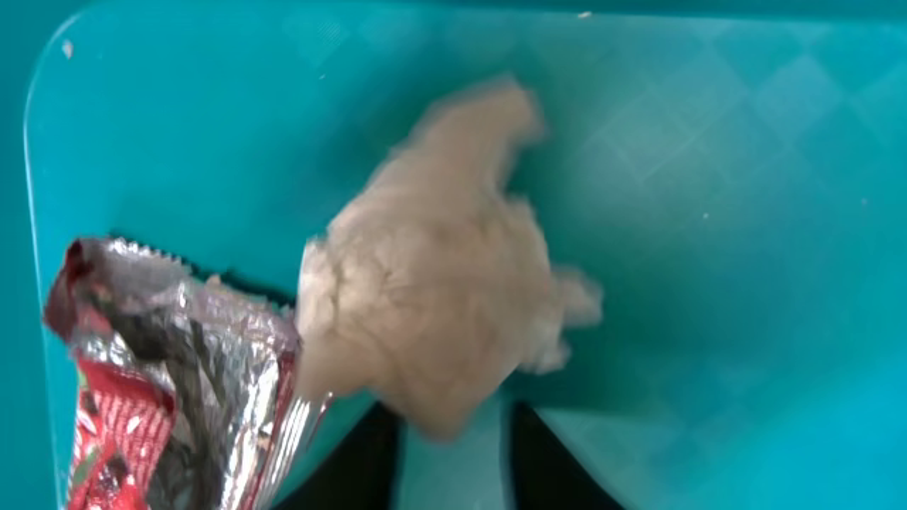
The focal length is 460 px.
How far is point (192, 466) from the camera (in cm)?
10.3
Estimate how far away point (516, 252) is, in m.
0.091
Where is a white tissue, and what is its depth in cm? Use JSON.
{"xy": [440, 305], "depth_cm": 8.8}
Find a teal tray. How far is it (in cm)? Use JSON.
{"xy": [713, 179], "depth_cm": 9.3}
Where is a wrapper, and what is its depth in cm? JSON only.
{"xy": [196, 425], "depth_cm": 10.2}
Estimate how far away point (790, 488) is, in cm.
10.1
